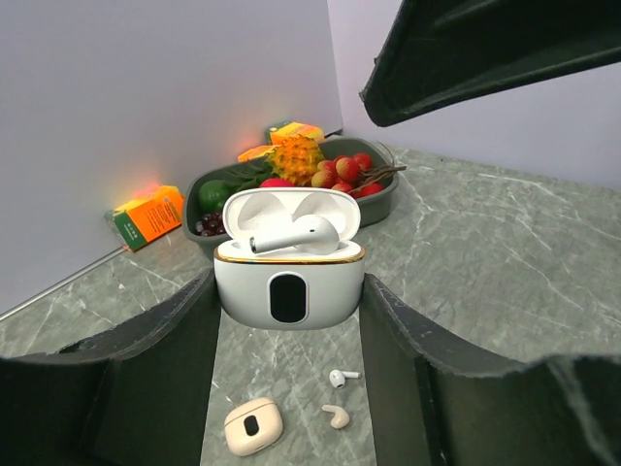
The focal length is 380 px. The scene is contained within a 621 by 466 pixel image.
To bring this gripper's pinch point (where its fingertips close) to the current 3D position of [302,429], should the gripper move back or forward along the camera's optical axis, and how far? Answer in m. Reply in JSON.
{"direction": "forward", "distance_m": 0.212}

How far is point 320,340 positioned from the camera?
443 mm

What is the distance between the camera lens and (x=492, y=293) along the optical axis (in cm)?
45.4

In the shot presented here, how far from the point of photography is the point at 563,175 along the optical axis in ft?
2.146

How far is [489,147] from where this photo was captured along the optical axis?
0.727 m

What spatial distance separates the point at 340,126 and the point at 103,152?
22.36 inches

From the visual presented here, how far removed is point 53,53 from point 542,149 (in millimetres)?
803

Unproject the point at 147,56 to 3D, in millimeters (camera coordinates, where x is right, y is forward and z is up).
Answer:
(-276, 644, 306)

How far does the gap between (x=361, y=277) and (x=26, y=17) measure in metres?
0.646

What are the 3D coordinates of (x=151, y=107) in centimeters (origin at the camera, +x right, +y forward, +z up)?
(-28.4, 68.0, 23.1)

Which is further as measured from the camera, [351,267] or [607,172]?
[607,172]

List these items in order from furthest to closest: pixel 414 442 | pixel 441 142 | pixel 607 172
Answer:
pixel 441 142 → pixel 607 172 → pixel 414 442

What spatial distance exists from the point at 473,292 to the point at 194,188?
0.500 metres

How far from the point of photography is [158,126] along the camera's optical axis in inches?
27.60

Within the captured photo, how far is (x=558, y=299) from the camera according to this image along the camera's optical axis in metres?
0.429

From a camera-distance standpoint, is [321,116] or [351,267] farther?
[321,116]

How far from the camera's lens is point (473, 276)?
481mm

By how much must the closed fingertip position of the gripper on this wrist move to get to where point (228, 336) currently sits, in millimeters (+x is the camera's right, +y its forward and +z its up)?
(-95, 325, -108)

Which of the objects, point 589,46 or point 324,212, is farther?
point 324,212

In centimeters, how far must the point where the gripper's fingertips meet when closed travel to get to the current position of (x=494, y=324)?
35.1

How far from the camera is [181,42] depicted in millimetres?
672

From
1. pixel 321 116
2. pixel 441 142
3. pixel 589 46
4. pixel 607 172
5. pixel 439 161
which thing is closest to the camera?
pixel 589 46

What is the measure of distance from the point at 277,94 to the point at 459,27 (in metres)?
0.786

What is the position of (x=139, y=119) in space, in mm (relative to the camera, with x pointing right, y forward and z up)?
(-303, 672, 206)

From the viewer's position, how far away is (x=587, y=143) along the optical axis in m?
0.606

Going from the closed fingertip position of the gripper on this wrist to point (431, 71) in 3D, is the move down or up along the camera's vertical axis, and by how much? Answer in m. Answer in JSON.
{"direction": "up", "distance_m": 0.070}

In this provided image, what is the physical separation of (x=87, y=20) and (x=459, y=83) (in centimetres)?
65.3
